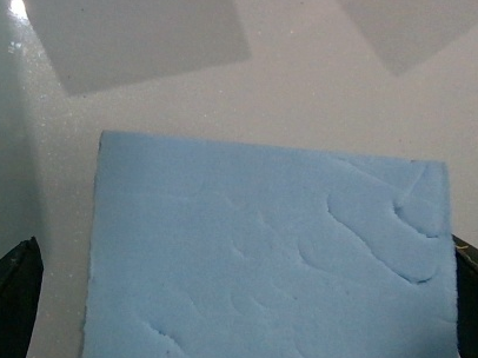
**Question:** State the distance between the gripper fingertips and the blue block @ (265, 284). (Unit: m) A rough figure will do.
**Answer:** ~0.03 meters

